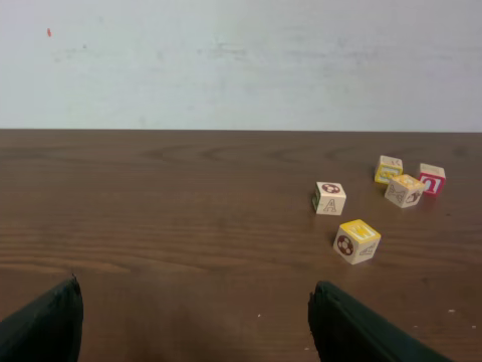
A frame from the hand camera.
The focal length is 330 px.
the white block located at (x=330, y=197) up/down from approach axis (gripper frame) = Down 11.7 centimeters.
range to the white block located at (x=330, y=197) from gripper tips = 33.7 centimeters.
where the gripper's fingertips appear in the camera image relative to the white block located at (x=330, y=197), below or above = Below.
